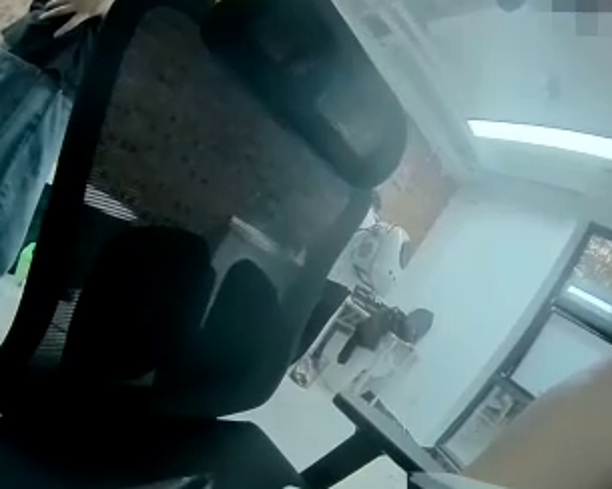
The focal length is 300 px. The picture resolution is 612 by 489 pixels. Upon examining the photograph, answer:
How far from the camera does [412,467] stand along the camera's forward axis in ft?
1.150

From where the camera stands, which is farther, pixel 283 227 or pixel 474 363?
pixel 474 363

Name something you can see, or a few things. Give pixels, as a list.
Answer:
- person (3, 167)

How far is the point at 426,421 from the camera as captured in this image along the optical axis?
226.6 cm

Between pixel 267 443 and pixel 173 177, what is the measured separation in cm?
48.7

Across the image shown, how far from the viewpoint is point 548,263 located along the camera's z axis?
2.239m

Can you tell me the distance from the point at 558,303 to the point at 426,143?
200.0cm

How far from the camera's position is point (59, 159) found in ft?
0.849

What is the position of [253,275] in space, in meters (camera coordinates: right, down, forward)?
(-0.079, 0.046, 0.459)

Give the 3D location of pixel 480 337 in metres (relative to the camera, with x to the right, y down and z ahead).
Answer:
(1.553, 0.753, 2.351)

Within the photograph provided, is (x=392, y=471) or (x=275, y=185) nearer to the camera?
(x=275, y=185)

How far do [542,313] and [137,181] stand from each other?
308.0 centimetres

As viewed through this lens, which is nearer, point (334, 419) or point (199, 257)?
point (199, 257)

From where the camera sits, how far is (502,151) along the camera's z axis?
9.024 feet

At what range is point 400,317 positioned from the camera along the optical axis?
7.855ft

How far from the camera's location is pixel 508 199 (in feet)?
9.300

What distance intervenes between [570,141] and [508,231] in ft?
3.978

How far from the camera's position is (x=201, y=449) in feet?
1.316
